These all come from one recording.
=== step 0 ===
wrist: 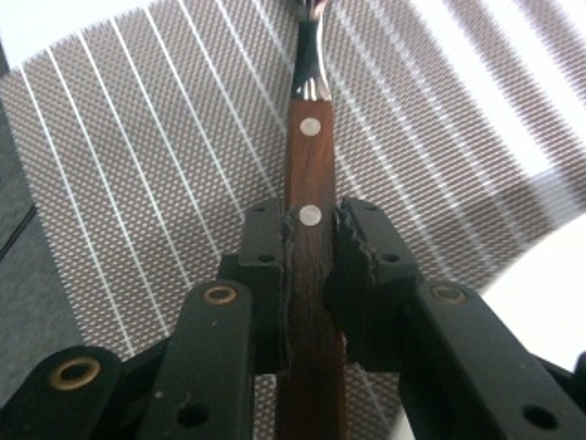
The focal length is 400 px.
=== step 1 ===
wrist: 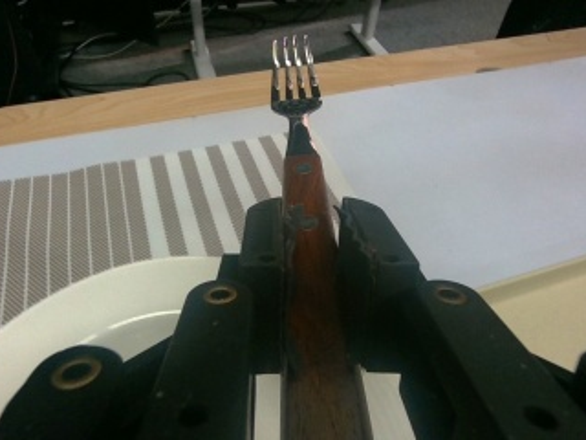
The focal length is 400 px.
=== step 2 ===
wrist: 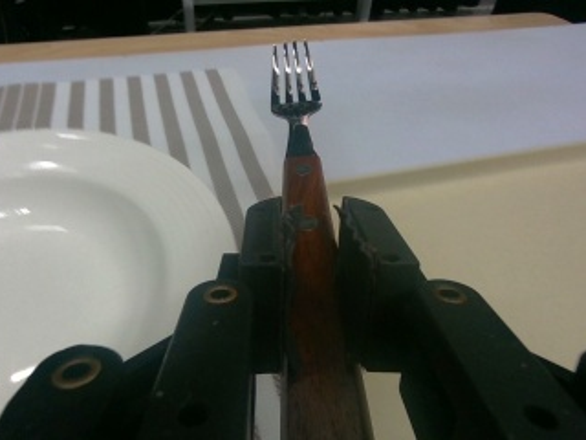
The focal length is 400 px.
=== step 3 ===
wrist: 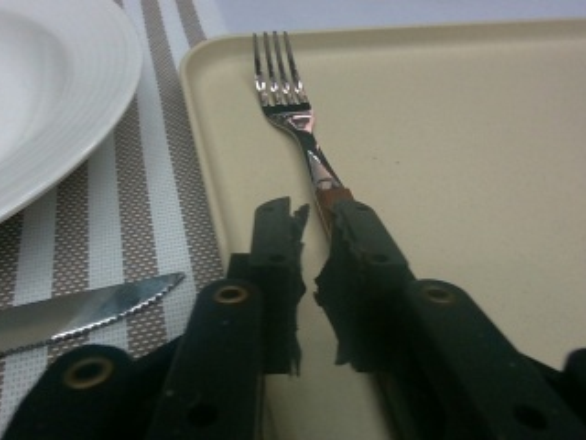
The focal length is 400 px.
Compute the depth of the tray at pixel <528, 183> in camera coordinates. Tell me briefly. The depth is 185 millimetres.
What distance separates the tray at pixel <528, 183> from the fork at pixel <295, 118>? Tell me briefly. About 111 millimetres apart.
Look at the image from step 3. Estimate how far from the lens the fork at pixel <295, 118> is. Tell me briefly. About 188 millimetres.
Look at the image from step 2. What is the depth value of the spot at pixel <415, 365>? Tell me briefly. Looks like 71 millimetres.
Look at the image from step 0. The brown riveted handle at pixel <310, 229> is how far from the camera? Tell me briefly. 99 millimetres from the camera.
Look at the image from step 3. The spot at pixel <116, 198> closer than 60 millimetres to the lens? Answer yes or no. No.
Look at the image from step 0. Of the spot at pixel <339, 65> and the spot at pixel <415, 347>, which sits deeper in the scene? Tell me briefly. Farther: the spot at pixel <339, 65>
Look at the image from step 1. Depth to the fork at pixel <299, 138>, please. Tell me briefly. Maybe 176 millimetres.
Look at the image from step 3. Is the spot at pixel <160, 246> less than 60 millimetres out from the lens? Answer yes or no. No.
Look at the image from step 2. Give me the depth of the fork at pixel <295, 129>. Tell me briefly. Roughly 184 millimetres from the viewpoint.
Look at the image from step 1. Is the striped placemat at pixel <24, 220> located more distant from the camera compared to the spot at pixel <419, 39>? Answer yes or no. No.
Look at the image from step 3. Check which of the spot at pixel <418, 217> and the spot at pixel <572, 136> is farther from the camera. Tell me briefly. The farther one is the spot at pixel <572, 136>.
